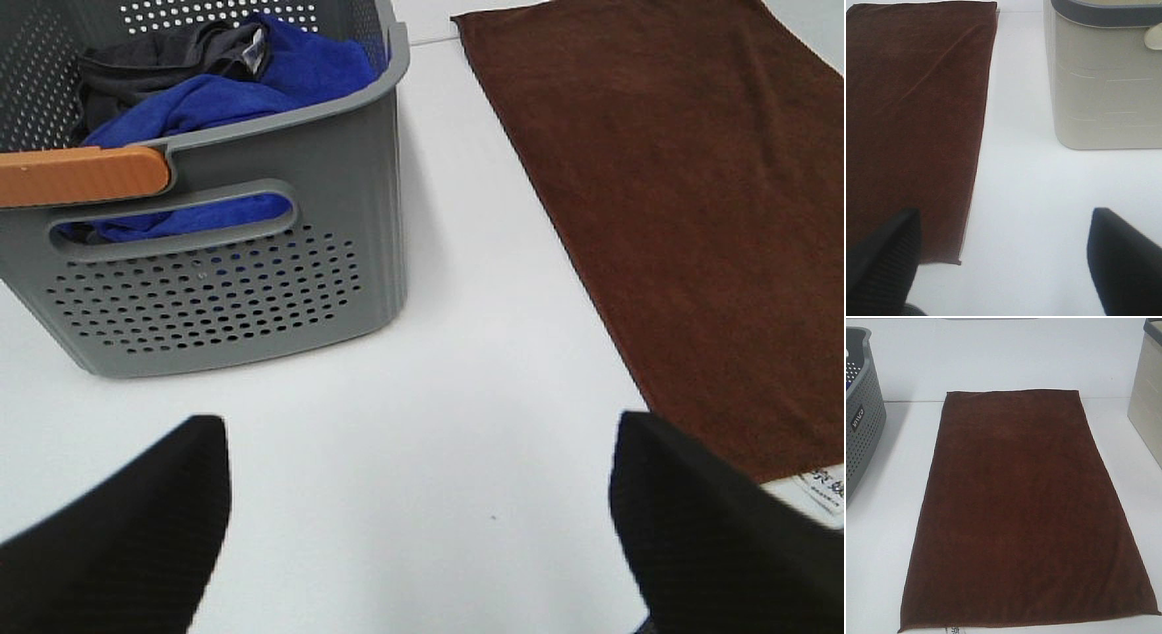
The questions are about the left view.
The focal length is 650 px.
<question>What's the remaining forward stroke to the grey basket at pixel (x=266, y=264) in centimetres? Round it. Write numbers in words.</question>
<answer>twenty-four centimetres</answer>
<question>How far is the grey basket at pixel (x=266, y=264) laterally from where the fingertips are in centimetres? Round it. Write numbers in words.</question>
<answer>left by eight centimetres</answer>
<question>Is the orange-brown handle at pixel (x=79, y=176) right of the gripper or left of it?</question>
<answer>left</answer>
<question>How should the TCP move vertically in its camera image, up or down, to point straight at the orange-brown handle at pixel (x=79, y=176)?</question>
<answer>up</answer>
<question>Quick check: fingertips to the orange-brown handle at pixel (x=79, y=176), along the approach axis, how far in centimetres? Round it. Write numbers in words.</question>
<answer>nineteen centimetres</answer>
